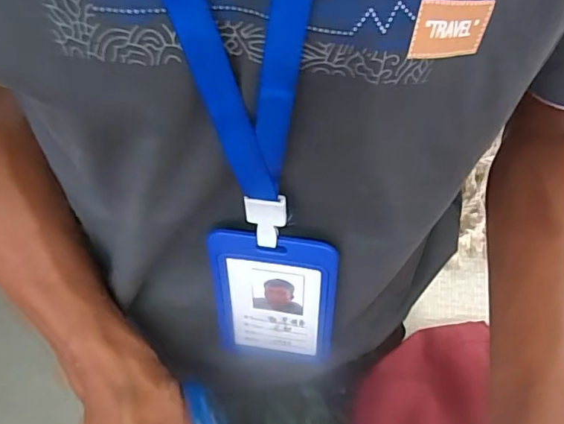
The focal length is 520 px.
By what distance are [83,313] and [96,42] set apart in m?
0.181

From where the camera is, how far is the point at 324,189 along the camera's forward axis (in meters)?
0.242

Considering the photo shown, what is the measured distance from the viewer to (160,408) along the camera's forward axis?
0.297 meters

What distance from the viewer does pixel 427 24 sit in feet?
0.589

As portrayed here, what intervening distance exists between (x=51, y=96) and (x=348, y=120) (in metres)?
0.119

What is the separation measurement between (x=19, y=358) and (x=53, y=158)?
59.31 inches

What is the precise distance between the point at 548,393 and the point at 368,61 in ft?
0.563

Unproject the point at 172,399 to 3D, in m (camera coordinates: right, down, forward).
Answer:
(-0.059, 0.103, 0.302)

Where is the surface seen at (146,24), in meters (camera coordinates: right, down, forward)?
(-0.044, -0.063, 0.177)

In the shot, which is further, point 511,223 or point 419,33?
point 511,223

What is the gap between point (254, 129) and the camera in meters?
0.215

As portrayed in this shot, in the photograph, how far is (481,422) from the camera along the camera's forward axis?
0.370 meters

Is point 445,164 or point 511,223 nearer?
point 445,164

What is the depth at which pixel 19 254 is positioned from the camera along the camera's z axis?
0.326 meters

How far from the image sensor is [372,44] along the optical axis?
0.179 m

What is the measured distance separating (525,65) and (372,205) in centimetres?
9.2

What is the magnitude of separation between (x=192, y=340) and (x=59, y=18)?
225 millimetres

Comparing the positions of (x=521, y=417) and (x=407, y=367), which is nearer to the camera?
(x=521, y=417)

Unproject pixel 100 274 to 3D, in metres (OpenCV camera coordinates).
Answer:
(-0.110, 0.038, 0.338)

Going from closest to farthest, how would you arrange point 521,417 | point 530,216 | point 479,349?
point 521,417, point 530,216, point 479,349

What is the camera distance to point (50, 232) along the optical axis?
1.074ft

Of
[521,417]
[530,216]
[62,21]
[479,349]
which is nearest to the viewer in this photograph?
[62,21]

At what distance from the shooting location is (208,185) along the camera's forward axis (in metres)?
0.238
